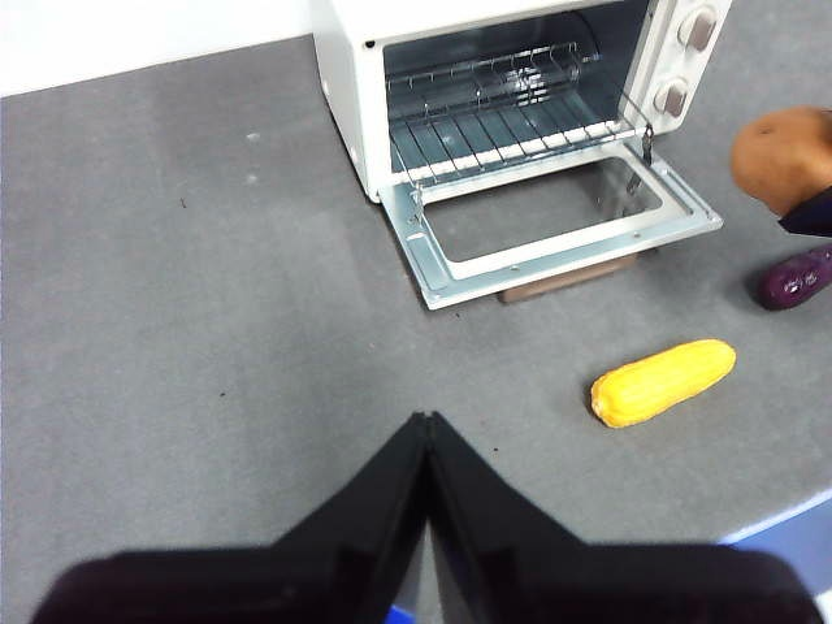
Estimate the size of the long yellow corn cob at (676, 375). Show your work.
Real span ≈ 12.8 cm
Opposite edges: (593, 410), (734, 352)
Apparent span = √((734 − 593)² + (410 − 352)²) = 152 px
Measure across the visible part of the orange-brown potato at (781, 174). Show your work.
Real span ≈ 6.5 cm
Opposite edges: (781, 111), (781, 215)
Apparent span = 215 − 111 = 104 px
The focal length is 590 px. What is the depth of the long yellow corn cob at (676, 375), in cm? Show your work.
Distance from the camera = focal length × real span / apparent span = 590 × 12.8 / 152 = 49.7 cm
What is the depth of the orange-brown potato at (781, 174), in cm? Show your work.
Distance from the camera = focal length × real span / apparent span = 590 × 6.5 / 104 = 36.9 cm
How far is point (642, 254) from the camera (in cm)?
58.8
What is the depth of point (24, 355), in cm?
52.7
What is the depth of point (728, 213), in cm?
61.9
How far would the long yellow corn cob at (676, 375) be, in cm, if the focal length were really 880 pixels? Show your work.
Distance from the camera = focal length × real span / apparent span = 880 × 12.8 / 152 = 74.1 cm
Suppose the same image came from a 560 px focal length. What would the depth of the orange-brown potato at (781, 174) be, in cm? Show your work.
Distance from the camera = focal length × real span / apparent span = 560 × 6.5 / 104 = 35.0 cm
